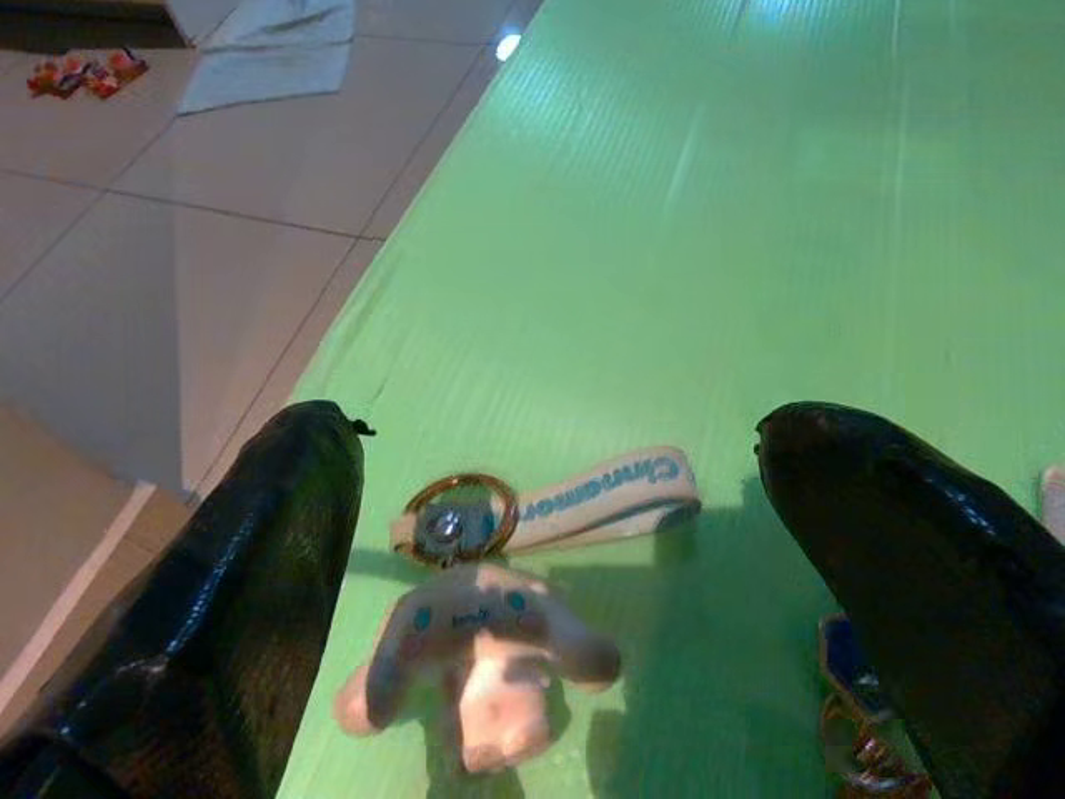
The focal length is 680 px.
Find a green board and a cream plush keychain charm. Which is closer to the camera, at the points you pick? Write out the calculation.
Green board: at (704, 215), depth ≈ 19.5 cm
Cream plush keychain charm: at (486, 628), depth ≈ 12.6 cm
Depths: 12.6 < 19.5
Closer: cream plush keychain charm
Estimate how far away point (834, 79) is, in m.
0.226
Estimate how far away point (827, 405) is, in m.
0.096
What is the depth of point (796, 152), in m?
0.209
